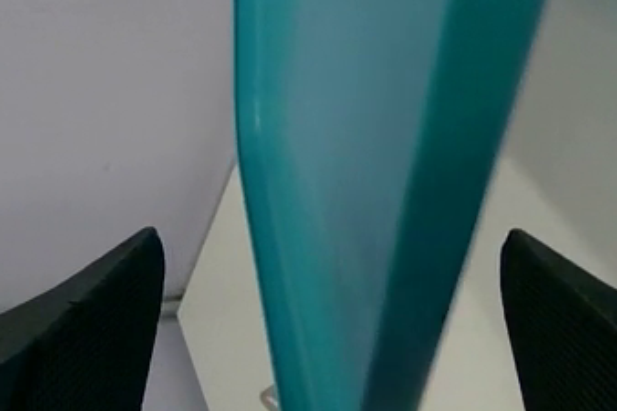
Prompt: How much farther forward along the tool axis is the lid than the fingertips? Tell me briefly.
Response: Close to 0.6 inches.

Prompt: Is my end effector aligned on the lid inside 0.6 inches?
Response: no

